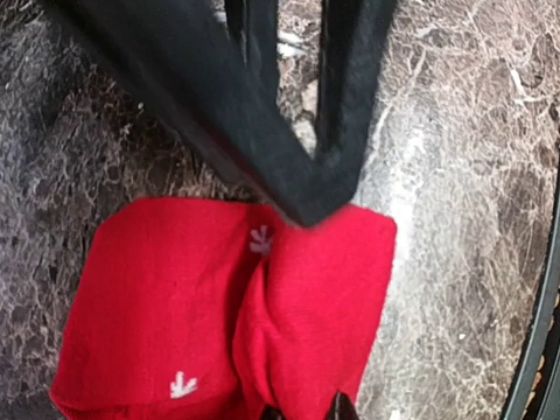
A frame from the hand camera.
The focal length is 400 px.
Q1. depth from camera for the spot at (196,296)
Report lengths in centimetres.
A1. around 9.7 centimetres

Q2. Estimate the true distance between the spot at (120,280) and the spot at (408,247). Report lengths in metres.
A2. around 0.084 metres

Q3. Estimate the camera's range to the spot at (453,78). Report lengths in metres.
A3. around 0.131 metres

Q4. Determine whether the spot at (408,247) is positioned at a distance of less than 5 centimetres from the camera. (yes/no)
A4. no

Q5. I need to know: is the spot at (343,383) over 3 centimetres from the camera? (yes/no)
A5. yes

